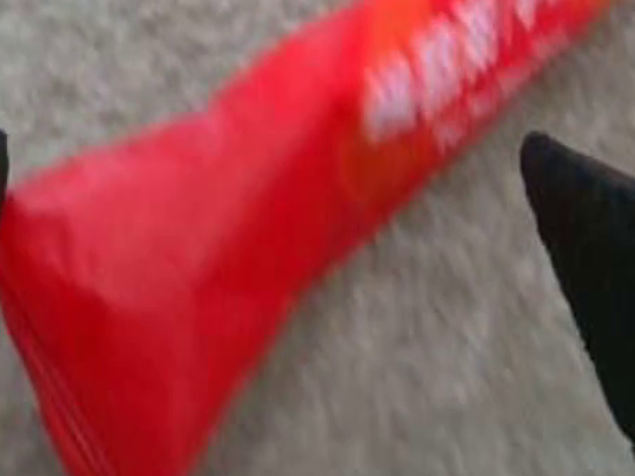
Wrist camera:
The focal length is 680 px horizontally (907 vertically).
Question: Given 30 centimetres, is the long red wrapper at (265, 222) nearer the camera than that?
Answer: Yes.

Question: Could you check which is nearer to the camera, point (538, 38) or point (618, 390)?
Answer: Point (618, 390).

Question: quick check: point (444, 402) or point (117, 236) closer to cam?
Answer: Point (117, 236).

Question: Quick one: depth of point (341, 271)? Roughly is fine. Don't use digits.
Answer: Seventeen centimetres.

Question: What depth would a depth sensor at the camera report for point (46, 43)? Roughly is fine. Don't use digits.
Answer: Nineteen centimetres.

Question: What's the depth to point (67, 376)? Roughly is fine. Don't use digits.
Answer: Twelve centimetres.

